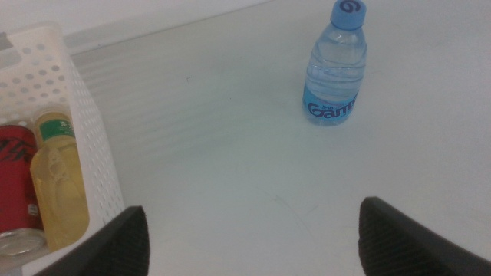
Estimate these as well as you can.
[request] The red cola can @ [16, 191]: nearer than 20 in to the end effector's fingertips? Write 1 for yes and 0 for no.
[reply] 1
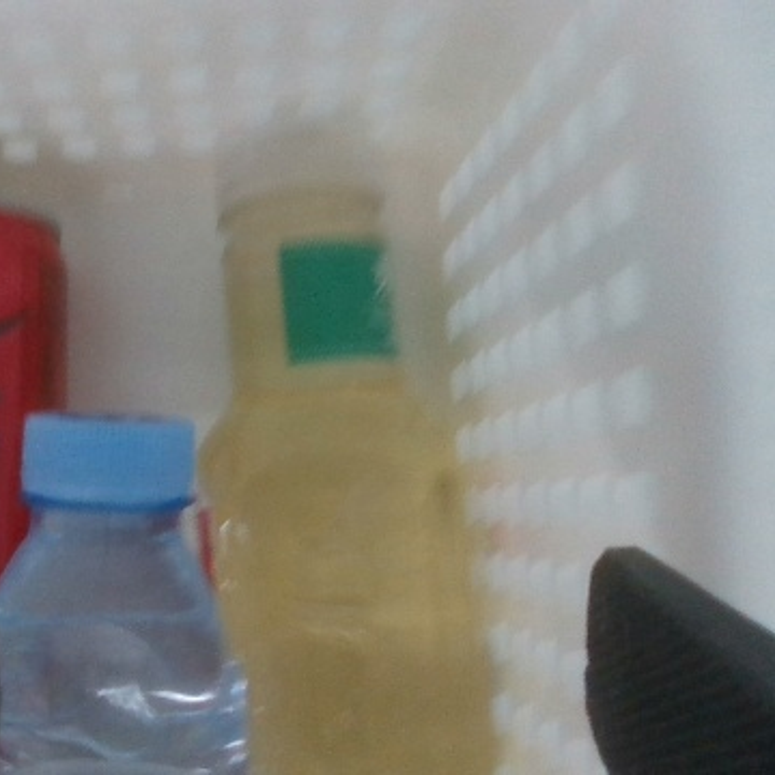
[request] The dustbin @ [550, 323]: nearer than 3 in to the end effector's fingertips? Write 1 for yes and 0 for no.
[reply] 0
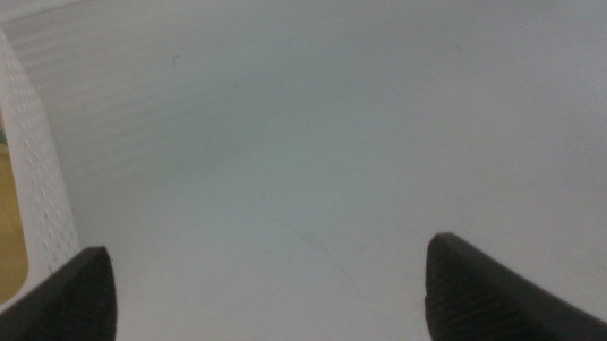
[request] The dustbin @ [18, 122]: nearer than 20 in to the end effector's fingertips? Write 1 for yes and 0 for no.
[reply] 1
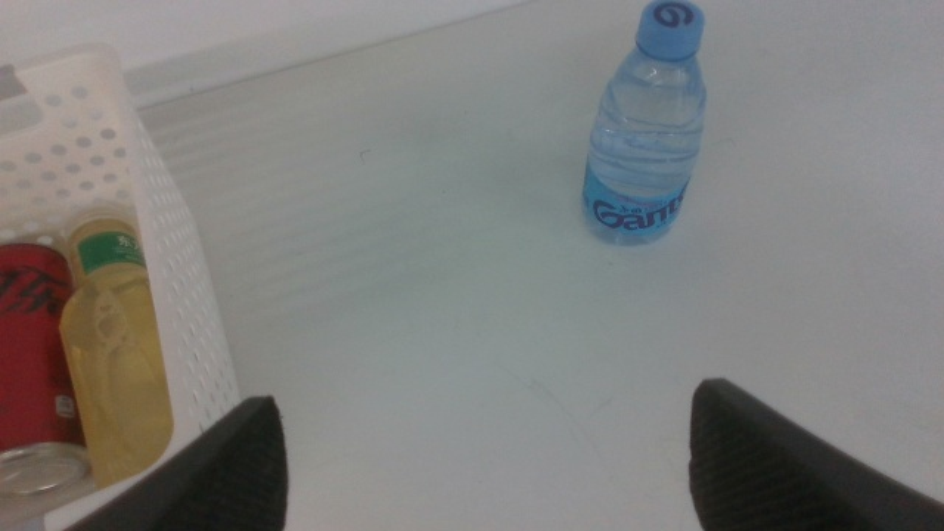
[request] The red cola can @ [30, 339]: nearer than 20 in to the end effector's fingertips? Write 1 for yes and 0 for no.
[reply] 1
